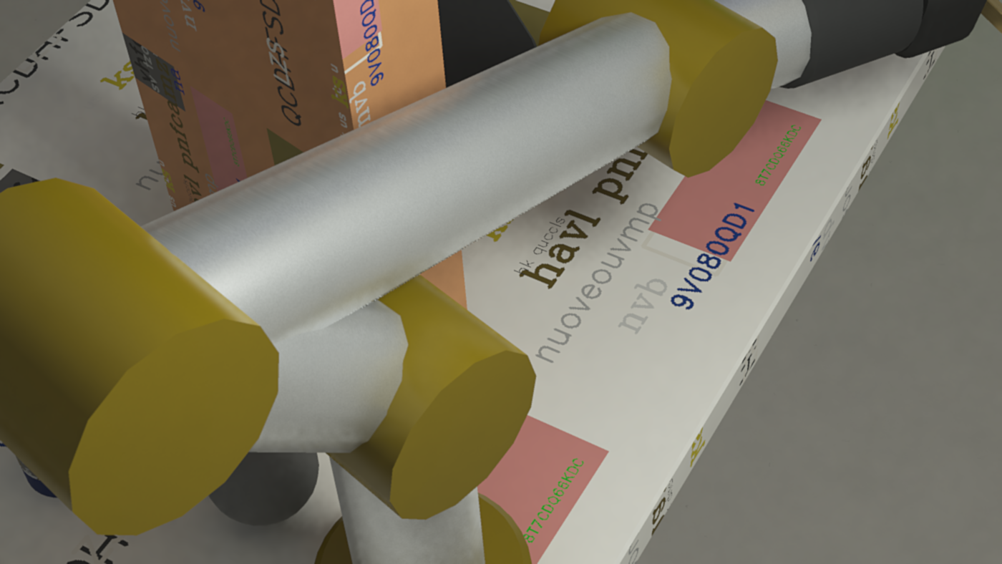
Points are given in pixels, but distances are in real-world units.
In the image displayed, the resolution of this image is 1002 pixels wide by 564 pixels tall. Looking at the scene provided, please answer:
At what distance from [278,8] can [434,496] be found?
0.217 m

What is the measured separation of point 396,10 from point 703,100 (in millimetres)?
151

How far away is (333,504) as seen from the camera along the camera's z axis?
832 millimetres

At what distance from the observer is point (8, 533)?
0.829 metres

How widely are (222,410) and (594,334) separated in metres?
0.411

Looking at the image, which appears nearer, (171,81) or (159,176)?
(171,81)

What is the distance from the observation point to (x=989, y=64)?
2129 mm

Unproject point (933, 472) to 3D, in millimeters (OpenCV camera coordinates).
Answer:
(451, 198, 1735)

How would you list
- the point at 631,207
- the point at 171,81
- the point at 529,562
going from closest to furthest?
the point at 529,562 → the point at 171,81 → the point at 631,207

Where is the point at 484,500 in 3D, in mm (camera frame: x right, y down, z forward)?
(-8, 104, 788)

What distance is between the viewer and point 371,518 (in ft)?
2.236

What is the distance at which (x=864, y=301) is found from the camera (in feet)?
6.188

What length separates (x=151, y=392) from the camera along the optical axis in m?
0.476

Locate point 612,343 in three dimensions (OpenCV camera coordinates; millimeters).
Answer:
(60, 33, 890)

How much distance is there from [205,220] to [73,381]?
89mm

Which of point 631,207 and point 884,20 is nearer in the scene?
point 884,20

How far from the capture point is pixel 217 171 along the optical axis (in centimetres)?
84.9

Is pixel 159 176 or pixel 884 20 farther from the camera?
pixel 159 176

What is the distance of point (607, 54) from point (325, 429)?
0.229 meters

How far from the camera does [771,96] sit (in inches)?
39.61

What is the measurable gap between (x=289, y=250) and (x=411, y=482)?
119mm

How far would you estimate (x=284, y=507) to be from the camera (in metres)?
0.797

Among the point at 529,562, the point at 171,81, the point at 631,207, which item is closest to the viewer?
the point at 529,562
